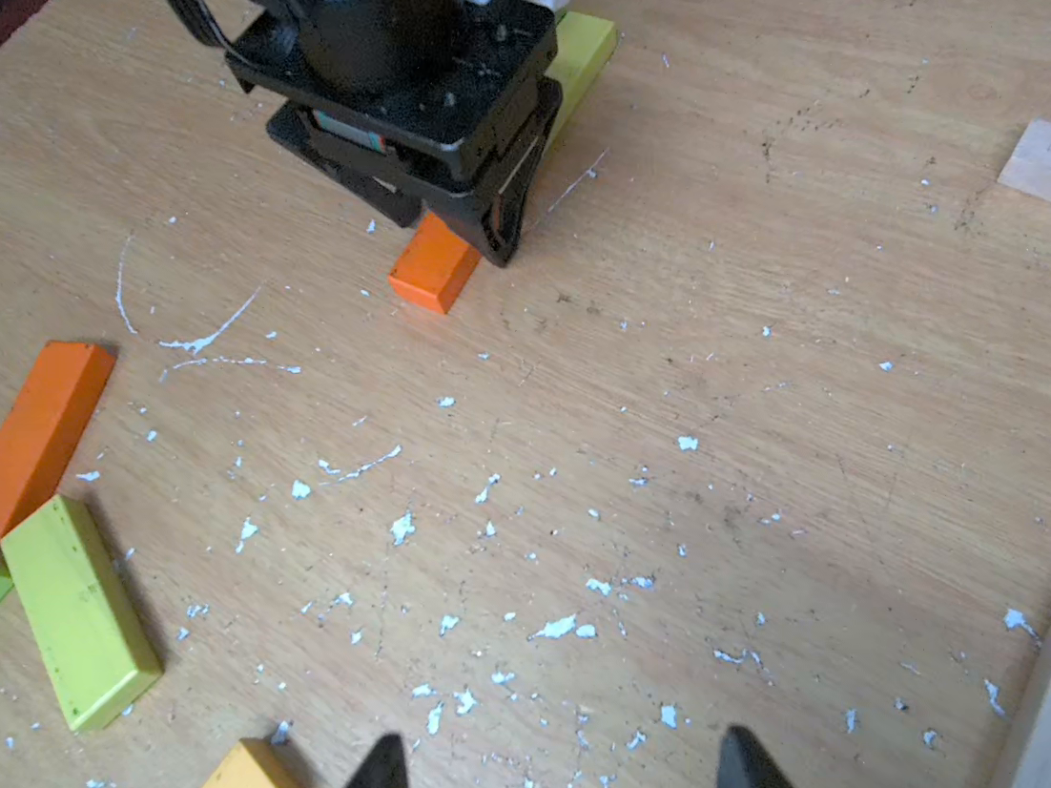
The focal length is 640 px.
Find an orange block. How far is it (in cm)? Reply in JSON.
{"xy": [30, 449], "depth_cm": 28.2}
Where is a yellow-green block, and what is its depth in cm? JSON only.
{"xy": [81, 616], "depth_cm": 24.5}
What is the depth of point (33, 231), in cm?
36.3
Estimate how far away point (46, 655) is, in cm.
24.2
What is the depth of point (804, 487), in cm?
23.7
